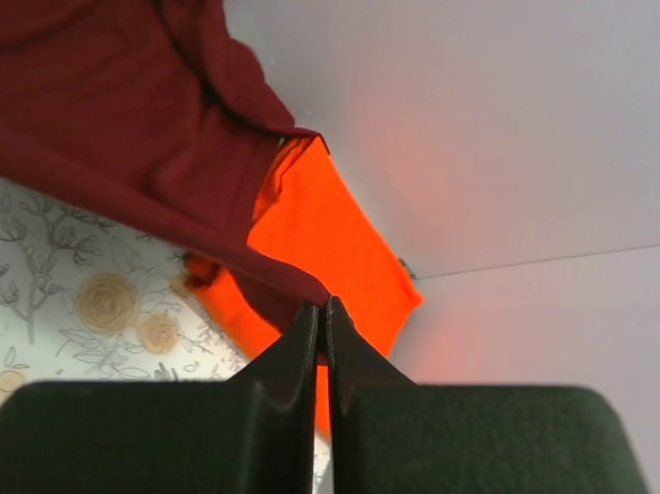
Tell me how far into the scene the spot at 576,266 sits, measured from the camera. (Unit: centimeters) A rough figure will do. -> 45
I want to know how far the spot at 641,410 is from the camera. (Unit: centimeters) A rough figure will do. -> 33
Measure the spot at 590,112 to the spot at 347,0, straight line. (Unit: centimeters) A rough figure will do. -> 21
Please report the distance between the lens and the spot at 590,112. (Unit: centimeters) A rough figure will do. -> 34
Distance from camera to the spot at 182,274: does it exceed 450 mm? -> no
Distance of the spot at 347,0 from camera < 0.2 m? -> no
